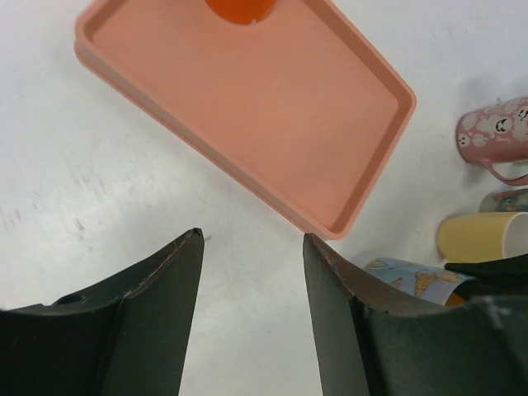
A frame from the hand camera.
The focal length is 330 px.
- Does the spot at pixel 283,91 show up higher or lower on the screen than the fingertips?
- The spot at pixel 283,91 is higher in the 2D image.
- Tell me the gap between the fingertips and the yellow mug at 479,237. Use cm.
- That's about 37.3 cm.
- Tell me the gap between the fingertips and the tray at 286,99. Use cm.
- That's about 26.9 cm.
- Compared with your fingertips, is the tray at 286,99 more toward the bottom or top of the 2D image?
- The tray at 286,99 is closer to the top edge than the fingertips.
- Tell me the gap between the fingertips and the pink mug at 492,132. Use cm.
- That's about 43.9 cm.
